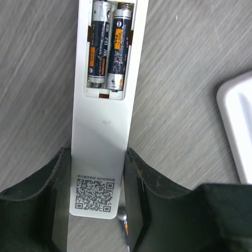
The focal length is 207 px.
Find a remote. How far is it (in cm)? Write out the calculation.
Position in the image: (101, 126)
Edge pixels: (73, 106), (132, 109)
Apparent span = √((132 - 73)² + (109 - 106)²) = 59 px
Physical span ≈ 3.5 cm
Depth = focal length · physical span / apparent span = 207 · 3.5 / 59 = 12.3 cm
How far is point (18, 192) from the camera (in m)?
0.070
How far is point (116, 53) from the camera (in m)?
0.113
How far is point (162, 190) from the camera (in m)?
0.072
